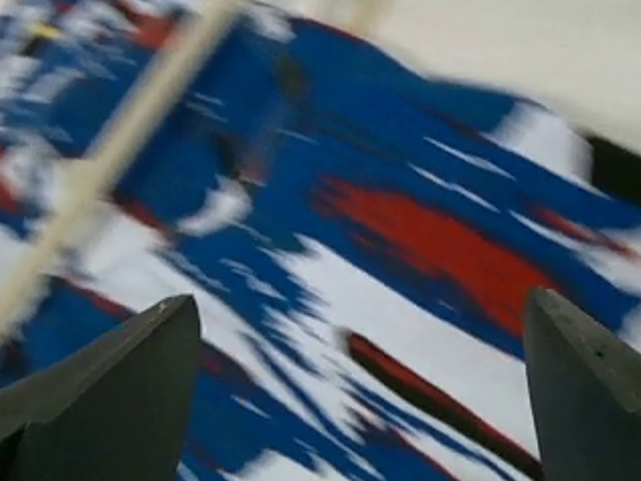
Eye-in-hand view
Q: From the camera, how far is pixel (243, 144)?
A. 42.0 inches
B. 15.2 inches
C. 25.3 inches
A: B. 15.2 inches
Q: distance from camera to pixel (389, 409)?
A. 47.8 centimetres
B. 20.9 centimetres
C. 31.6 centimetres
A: C. 31.6 centimetres
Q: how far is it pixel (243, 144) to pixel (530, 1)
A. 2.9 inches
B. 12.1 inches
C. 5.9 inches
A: C. 5.9 inches
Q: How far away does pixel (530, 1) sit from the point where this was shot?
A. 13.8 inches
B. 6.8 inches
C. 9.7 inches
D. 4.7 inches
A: A. 13.8 inches
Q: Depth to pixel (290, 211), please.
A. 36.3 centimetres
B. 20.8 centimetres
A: A. 36.3 centimetres
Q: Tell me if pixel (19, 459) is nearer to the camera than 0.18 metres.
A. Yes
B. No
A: A. Yes
